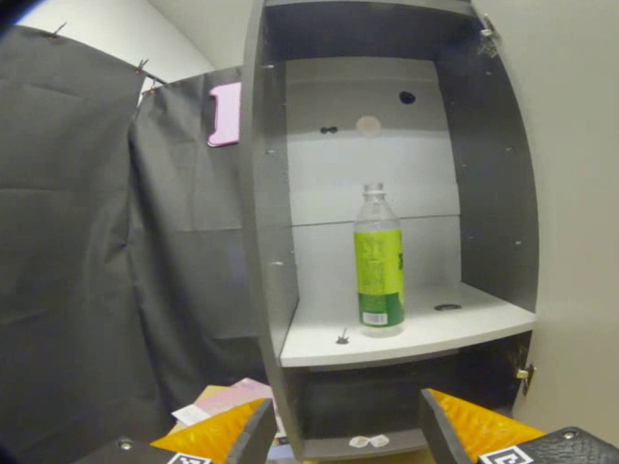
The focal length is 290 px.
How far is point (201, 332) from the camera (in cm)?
92.4
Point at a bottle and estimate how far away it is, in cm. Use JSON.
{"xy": [376, 223], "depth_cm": 37.1}
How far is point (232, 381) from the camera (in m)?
0.933
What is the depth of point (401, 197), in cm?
62.7
